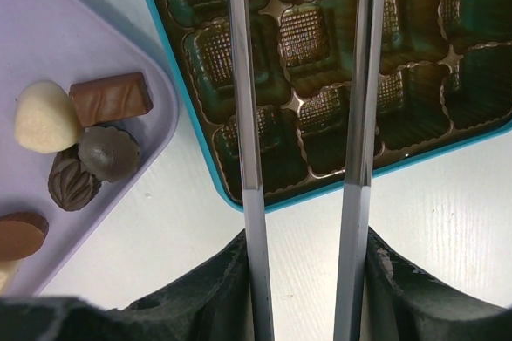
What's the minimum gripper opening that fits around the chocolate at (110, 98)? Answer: roughly 2.1 cm
